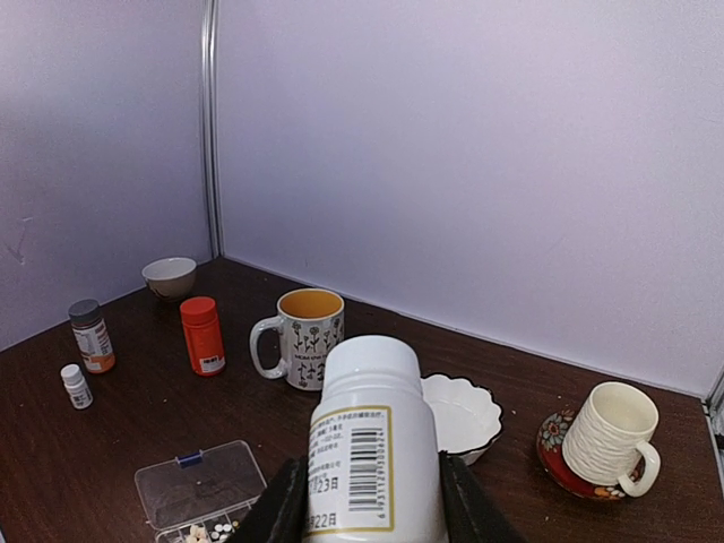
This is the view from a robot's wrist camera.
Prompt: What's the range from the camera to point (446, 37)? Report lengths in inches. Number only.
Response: 21.6

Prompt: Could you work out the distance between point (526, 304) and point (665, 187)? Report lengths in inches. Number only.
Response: 12.1

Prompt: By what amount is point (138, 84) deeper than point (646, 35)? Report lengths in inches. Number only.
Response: 11.5

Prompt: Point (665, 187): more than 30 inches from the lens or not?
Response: nope

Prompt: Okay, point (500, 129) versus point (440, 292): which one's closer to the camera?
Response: point (500, 129)

